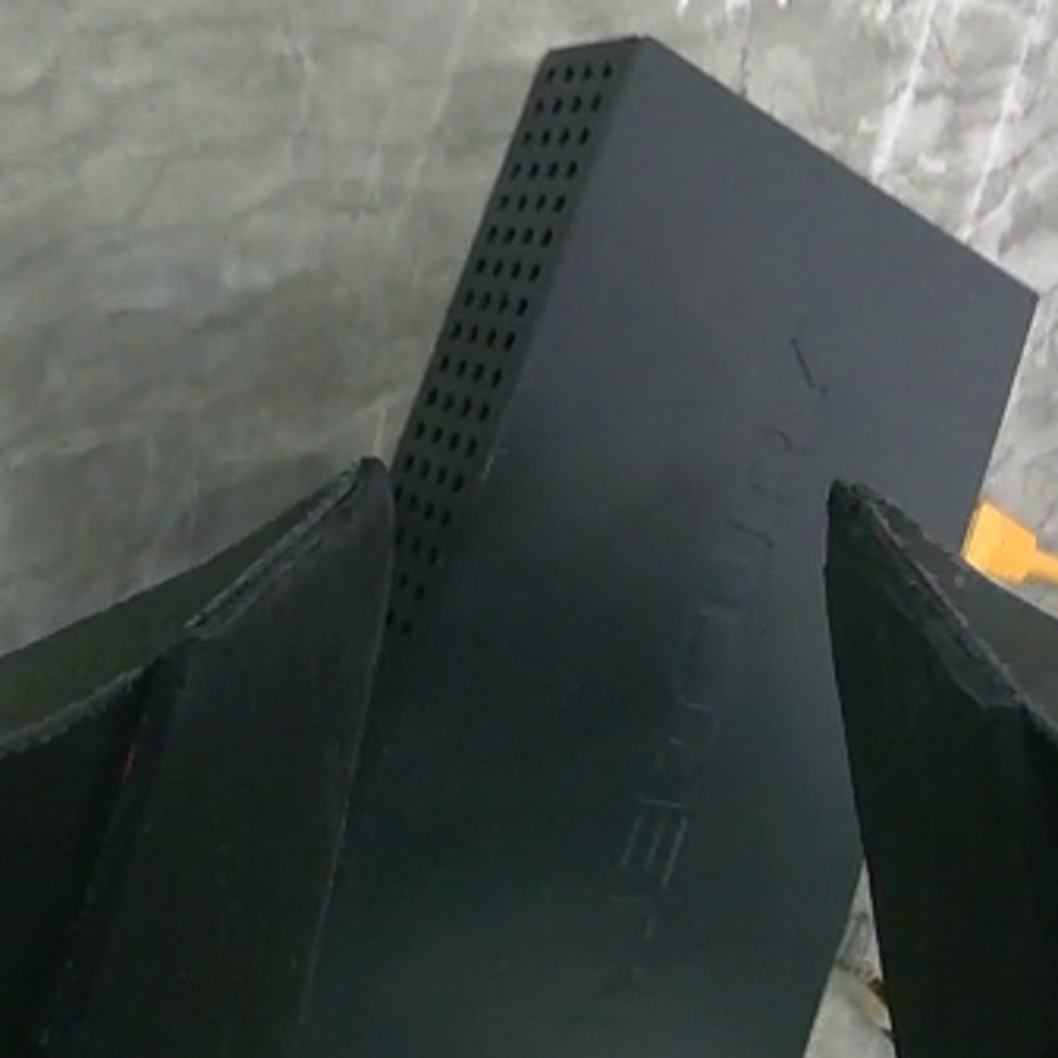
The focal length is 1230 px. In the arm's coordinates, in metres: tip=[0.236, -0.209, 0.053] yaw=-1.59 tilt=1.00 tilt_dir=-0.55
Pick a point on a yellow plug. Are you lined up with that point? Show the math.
Yellow plug: at (996, 541)
Going straight down, the gripper lands at: (529, 485)
Error right in the picture ~ 0.110 m
Error up in the picture ~ -0.023 m
Picture right, in the arm's axes = (cos(yaw), sin(yaw)) = (cos(-1.59), sin(-1.59)) = (-0.019, -1.000)
Picture up, in the arm's axes = (-sin(yaw), cos(yaw)) = (1.000, -0.019)
Move = error right * picture right + error up * picture up = 0.110 * (-0.019, -1.000) + (-0.023) * (1.000, -0.019) = (-0.025, -0.110) m
New position = tip + move = (0.236, -0.209) + (-0.025, -0.110) = (0.211, -0.319) m
Length of the move = sqrt((-0.025)**2 + (-0.110)**2) = 0.113 m
Lined up (within 0.02 m)? 0.113 >= 0.02, so no
